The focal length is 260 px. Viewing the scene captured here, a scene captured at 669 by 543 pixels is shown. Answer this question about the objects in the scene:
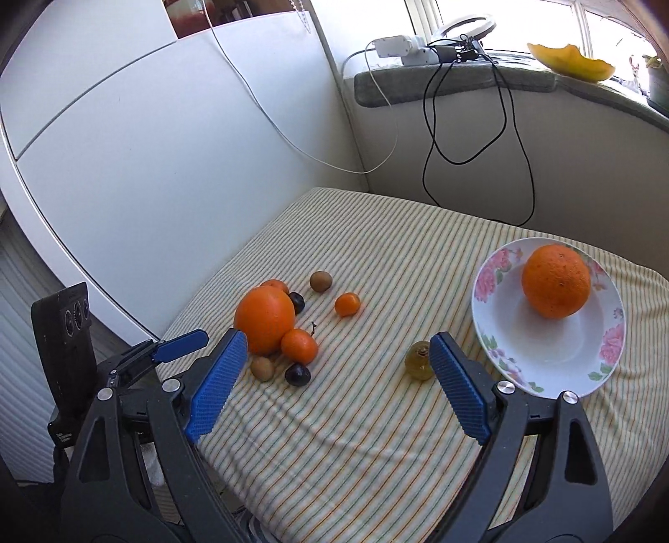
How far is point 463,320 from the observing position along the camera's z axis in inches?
8.94

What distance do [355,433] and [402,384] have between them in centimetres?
6.0

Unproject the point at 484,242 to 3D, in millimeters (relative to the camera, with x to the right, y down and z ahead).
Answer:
(185, -28, 281)

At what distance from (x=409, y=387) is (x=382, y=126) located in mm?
511

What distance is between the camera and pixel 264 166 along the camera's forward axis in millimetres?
436

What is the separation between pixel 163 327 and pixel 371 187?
0.59 metres

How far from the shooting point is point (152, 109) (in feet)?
0.83

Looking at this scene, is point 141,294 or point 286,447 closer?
point 286,447

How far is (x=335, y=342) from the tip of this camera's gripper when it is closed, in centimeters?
13.3

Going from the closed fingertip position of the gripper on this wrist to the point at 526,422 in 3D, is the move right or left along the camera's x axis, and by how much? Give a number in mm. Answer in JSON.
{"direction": "right", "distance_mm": 54}

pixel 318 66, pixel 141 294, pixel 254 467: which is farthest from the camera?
pixel 318 66

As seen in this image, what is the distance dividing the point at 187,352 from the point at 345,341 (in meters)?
0.16

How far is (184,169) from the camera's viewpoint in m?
0.33

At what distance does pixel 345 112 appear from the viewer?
535mm

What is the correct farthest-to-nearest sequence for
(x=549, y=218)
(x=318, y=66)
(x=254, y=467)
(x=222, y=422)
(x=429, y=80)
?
(x=318, y=66)
(x=549, y=218)
(x=429, y=80)
(x=222, y=422)
(x=254, y=467)

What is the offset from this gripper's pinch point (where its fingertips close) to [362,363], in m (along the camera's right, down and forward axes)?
(0.024, 0.057, 0.100)

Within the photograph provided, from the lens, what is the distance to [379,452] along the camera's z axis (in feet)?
0.54

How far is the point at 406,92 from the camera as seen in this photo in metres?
0.41

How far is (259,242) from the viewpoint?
1.433 feet

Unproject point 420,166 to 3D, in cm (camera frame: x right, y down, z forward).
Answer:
(18.7, -21.4, 51.8)

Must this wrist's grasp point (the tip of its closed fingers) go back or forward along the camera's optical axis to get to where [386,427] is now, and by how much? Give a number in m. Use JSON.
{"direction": "forward", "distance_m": 0.049}

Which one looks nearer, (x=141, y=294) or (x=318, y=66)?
(x=141, y=294)

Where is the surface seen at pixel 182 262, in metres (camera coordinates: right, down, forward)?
(-0.251, -0.002, 0.372)

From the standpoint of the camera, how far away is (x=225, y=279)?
393 mm

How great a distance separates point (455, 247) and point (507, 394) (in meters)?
0.26

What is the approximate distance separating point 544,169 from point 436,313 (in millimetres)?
368
